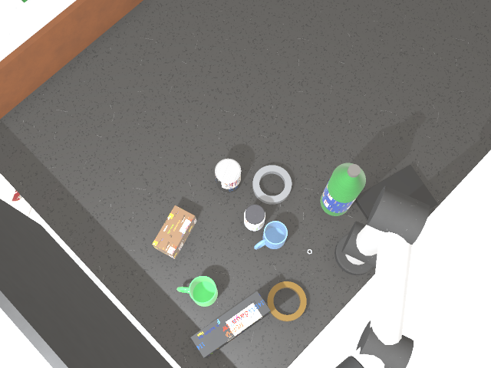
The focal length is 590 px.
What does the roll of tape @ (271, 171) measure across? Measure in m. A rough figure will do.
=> The roll of tape @ (271, 171) measures 0.1 meters across.
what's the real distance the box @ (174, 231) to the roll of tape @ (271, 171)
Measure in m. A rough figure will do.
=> Between the box @ (174, 231) and the roll of tape @ (271, 171), the distance is 0.3 meters.
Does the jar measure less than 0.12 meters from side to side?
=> Yes
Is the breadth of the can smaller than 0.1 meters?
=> Yes
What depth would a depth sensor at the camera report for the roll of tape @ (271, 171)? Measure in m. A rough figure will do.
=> The camera is separated from the roll of tape @ (271, 171) by 1.7 meters.
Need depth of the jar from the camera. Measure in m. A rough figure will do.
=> From the viewpoint of this photo, the jar is 1.6 meters away.
